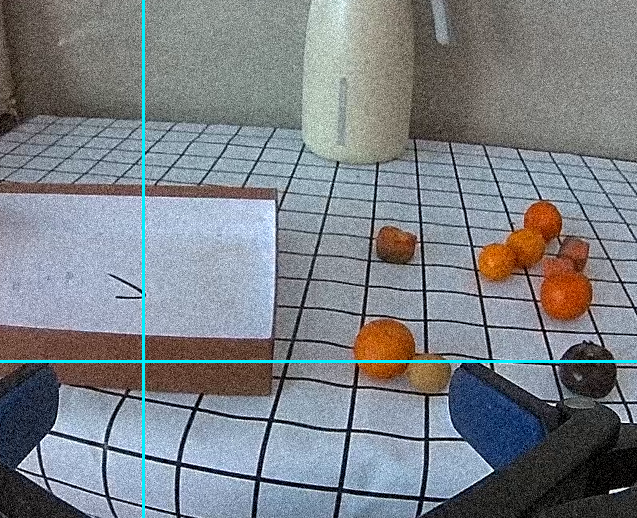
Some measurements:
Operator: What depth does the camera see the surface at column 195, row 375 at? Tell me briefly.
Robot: The camera is 35.8 cm from the surface at column 195, row 375.
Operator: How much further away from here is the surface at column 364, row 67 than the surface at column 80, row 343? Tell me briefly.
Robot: 29.9 cm.
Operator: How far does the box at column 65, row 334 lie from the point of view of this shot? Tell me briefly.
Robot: About 34.2 cm.
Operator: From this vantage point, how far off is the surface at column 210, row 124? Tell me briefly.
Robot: It's 80.5 cm away.
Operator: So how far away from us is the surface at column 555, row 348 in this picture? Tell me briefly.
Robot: Around 42.1 cm.
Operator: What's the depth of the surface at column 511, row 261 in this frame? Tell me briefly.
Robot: The depth is 48.8 cm.
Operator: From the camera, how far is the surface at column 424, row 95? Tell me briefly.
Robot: It's 78.7 cm away.
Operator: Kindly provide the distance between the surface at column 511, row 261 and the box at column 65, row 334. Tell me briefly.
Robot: They're about 35.3 cm apart.
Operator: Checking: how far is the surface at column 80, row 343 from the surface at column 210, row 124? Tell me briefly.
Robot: Just about 51.9 cm.
